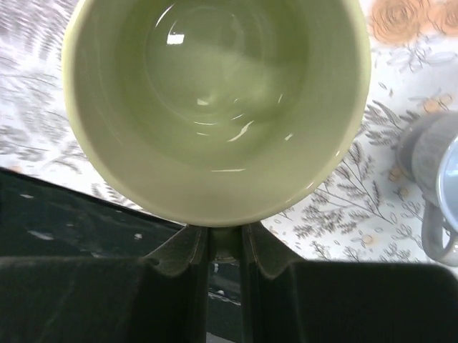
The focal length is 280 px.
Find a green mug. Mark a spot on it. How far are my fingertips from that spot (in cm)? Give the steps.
Where the fingertips would meet: at (226, 210), depth ≈ 14.9 cm
Green mug: at (213, 108), depth ≈ 15.9 cm
Ahead = object depth − fingertip depth = 15.9 − 14.9 = 1.0 cm
Right of the fingertips ≈ -0.7 cm
Down from the fingertips ≈ -5.6 cm
Straight-line distance = √(ahead² + right² + down²) = √(1.0² + (-0.7)² + (-5.6)²) = 5.7 cm
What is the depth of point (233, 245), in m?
0.120
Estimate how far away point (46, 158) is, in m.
0.314
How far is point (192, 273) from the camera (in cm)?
6.6
